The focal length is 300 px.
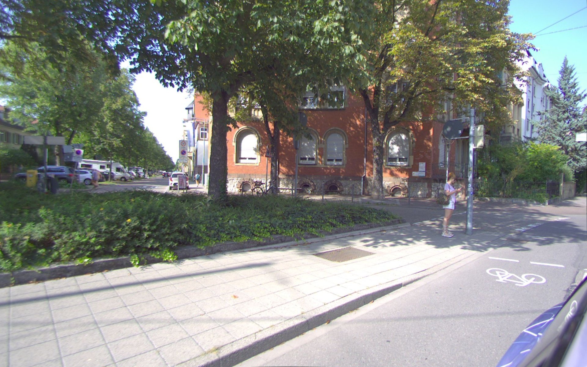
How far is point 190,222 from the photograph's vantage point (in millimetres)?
5344

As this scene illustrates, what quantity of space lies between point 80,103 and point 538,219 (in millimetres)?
43263

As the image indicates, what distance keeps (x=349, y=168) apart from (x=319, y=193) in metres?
2.82

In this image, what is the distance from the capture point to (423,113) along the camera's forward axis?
807 inches

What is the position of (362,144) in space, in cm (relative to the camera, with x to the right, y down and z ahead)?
(527, -248, 2183)

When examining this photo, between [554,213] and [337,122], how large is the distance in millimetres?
13211

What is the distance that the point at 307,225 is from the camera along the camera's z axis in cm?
700

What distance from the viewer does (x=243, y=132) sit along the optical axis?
74.6 ft

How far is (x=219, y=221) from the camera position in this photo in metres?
5.85

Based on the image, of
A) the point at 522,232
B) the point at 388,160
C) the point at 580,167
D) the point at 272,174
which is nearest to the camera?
the point at 522,232

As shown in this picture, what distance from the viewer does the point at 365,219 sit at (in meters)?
8.50

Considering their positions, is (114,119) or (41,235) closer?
(41,235)

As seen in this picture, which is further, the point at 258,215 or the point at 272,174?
the point at 272,174

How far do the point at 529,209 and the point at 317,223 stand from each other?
45.1 feet

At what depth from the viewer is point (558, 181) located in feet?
66.7

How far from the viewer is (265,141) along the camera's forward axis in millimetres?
19193

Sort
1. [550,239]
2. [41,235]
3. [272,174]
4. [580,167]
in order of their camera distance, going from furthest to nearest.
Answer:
[580,167] > [272,174] > [550,239] > [41,235]

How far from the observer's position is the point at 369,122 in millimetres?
21525

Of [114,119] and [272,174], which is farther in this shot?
[114,119]

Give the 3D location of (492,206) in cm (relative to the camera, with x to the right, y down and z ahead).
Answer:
(1044, 134, 1564)

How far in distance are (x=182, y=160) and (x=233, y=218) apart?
16.6 m

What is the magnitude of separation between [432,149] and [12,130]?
5212cm

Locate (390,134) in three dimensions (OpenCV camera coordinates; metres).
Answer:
(7.07, -3.10, 21.27)
